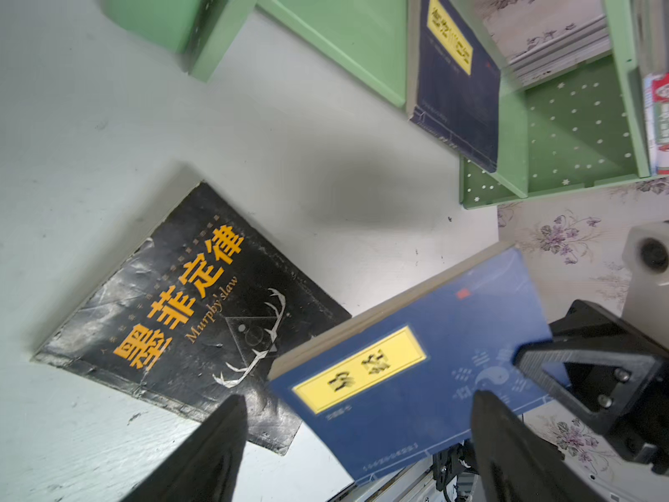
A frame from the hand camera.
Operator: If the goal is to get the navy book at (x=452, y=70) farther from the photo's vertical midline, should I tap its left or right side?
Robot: Left.
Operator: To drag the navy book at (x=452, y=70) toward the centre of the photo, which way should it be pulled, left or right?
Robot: Left.
